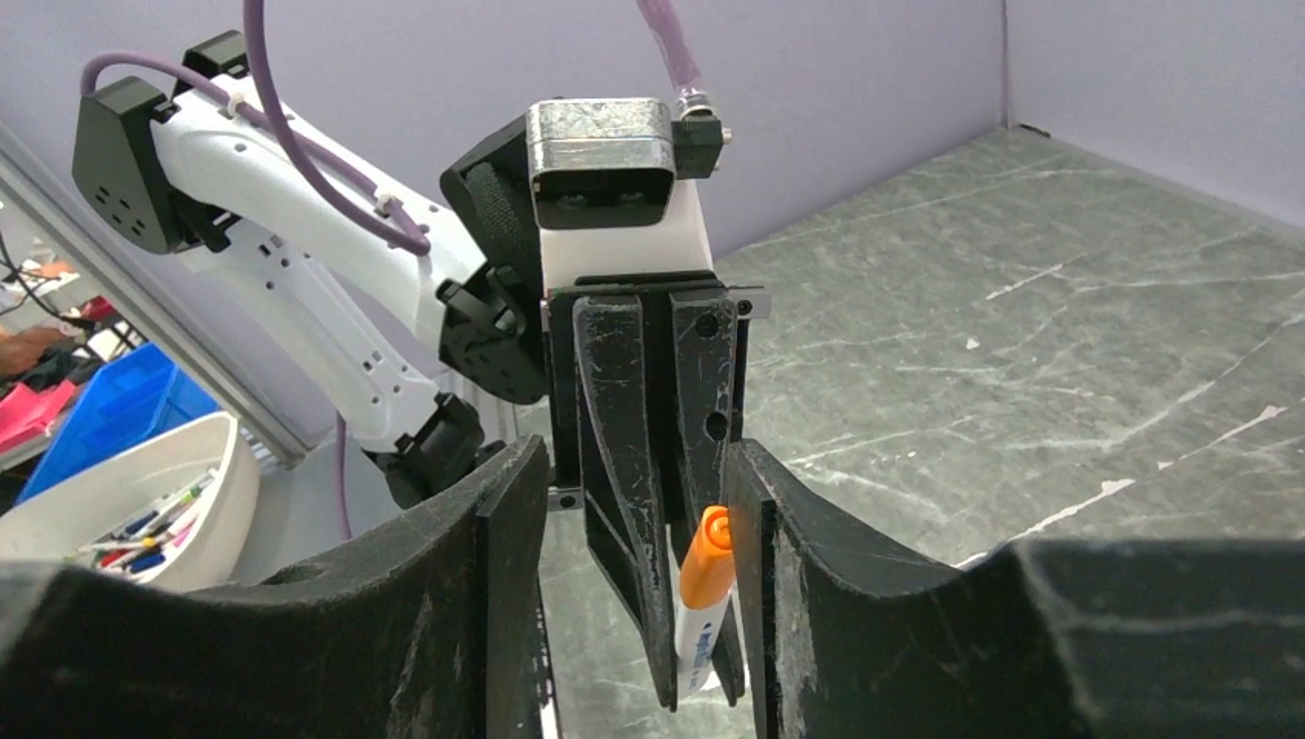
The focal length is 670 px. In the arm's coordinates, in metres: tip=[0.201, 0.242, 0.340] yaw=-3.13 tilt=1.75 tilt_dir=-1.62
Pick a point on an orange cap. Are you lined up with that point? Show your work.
Orange cap: pixel (708, 561)
Where the gripper would land if lowered straight down: below the image
Error right in the image ≈ 0.009 m
Error up in the image ≈ -0.015 m, after correcting for the viewing angle (in raw pixels, the point is above the landing spot)
Image right, in the arm's axes = (cos(yaw), sin(yaw)) = (cos(-3.13), sin(-3.13)) = (-1.000, -0.012)
Image up, in the arm's axes = (-sin(yaw), cos(yaw)) = (0.012, -1.000)
Move = error right × image right + error up × image up = 0.009 × (-1.000, -0.012) + (-0.015) × (0.012, -1.000) = (-0.009, 0.015) m
Target = tip + move = (0.201, 0.242) + (-0.009, 0.015) = (0.192, 0.257) m
Length of the move = √((-0.009)² + 0.015²) = 0.017 m
Lined up (within 0.02 m)? 0.017 < 0.02, so yes
